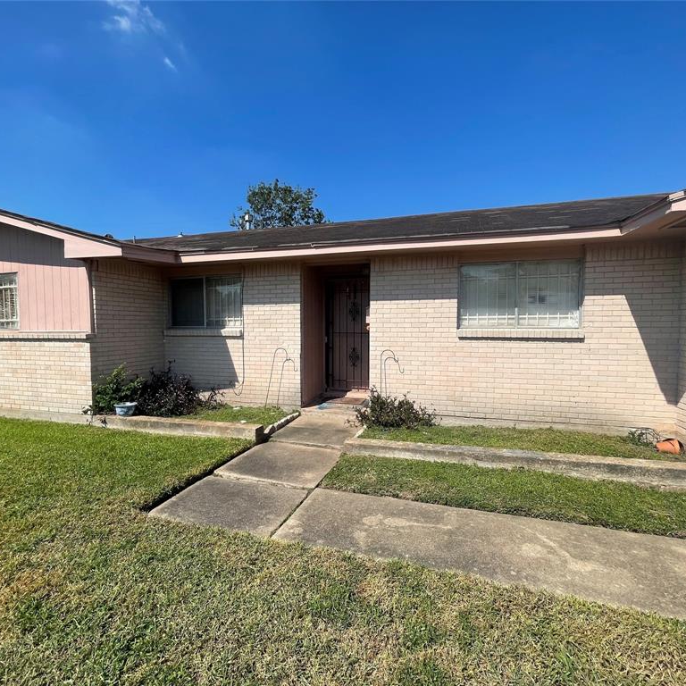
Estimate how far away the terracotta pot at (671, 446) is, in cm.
477.7
